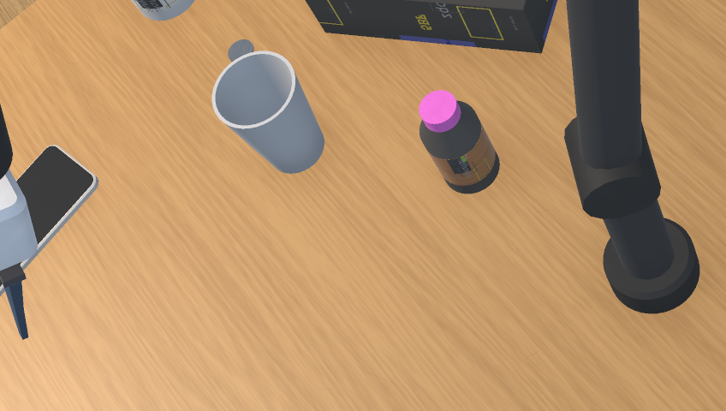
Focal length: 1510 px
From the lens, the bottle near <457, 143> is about 1.17 meters away.
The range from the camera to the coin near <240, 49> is 1.38 meters.
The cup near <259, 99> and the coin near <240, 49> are 0.11 meters apart.
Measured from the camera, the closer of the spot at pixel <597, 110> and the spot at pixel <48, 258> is the spot at pixel <597, 110>.
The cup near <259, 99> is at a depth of 1.29 meters.
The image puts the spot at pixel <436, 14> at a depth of 1.27 meters.
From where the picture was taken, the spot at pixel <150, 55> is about 1.41 meters away.
